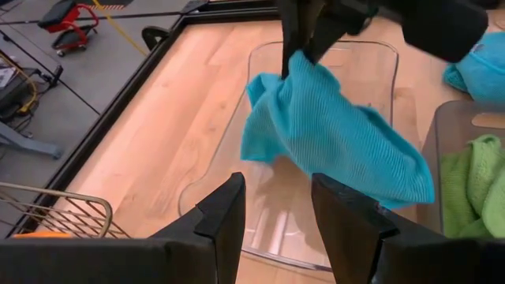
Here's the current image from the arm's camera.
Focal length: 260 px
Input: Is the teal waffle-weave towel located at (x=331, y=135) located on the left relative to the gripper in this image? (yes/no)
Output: no
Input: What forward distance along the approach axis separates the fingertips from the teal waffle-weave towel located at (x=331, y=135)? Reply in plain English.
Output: It's 87 mm.
